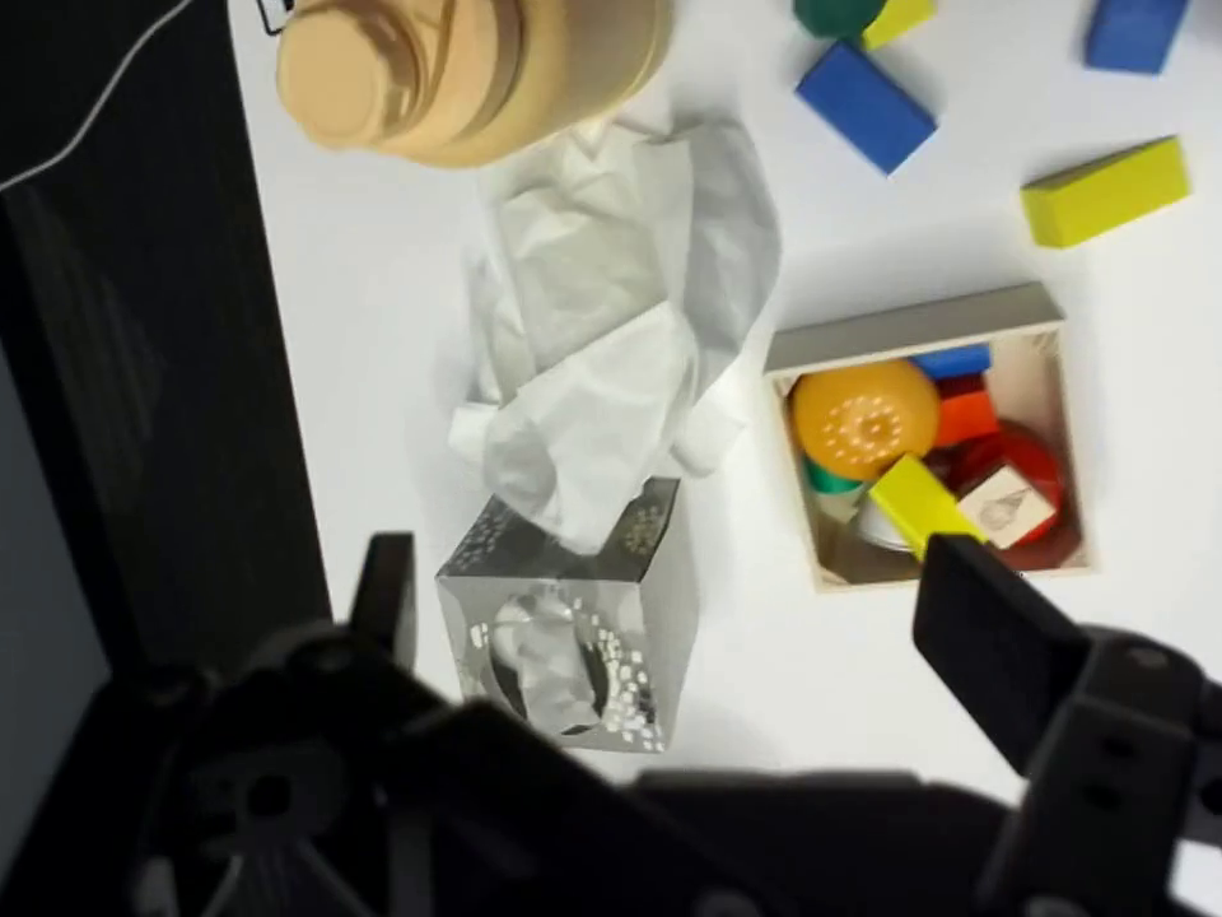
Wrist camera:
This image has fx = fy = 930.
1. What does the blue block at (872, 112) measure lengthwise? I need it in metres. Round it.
Estimated 0.06 m.
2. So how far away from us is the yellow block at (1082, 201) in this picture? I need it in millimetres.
Close to 427 mm.
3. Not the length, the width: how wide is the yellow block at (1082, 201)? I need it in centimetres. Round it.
3 cm, roughly.
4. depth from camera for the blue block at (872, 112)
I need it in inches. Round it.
About 17 in.
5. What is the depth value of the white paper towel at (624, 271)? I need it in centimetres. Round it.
It's roughly 48 cm from the lens.
